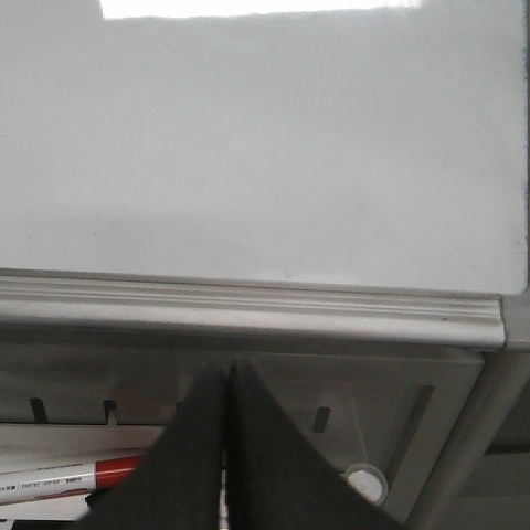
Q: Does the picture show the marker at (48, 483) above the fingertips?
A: no
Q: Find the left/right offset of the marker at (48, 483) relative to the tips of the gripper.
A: 98 mm to the left
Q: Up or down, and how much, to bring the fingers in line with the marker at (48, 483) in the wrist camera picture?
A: 148 mm down
